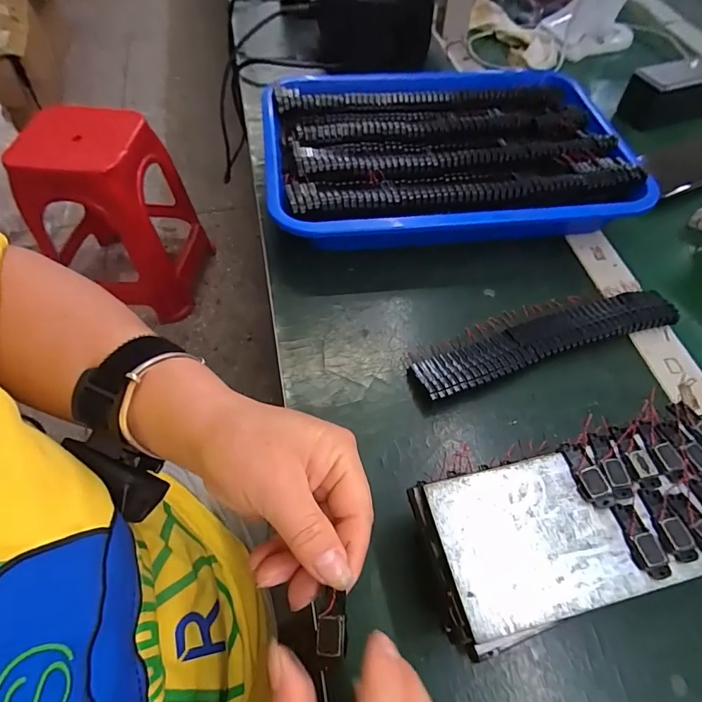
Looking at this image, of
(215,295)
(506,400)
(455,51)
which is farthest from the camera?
(215,295)

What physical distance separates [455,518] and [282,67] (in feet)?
2.134

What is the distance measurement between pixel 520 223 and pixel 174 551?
15.19 inches

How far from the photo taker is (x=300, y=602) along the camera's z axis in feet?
0.671

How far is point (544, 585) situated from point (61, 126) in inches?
58.72

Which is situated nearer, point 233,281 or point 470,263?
point 470,263

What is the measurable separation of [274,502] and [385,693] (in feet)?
0.291

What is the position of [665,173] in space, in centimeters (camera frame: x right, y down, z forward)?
(40.2, -22.3, 59.0)

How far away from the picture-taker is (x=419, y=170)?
448mm

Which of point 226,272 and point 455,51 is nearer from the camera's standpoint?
point 455,51

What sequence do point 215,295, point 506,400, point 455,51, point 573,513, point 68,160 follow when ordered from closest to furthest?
point 573,513, point 506,400, point 455,51, point 68,160, point 215,295

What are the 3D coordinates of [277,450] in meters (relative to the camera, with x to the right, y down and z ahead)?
(-0.034, 0.048, 0.213)

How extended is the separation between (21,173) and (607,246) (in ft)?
4.243

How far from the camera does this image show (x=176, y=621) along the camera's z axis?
273 millimetres

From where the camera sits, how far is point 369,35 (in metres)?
0.661

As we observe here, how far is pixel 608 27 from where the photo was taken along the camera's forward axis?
71.7 cm

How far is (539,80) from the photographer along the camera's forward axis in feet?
1.840

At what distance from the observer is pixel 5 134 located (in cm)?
183.7

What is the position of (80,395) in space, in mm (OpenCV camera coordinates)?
(-151, 26, 257)

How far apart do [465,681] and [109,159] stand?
129.9 cm

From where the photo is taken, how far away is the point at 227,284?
1507 millimetres

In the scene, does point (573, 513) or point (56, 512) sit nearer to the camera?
point (56, 512)

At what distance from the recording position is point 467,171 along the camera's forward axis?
44.9cm
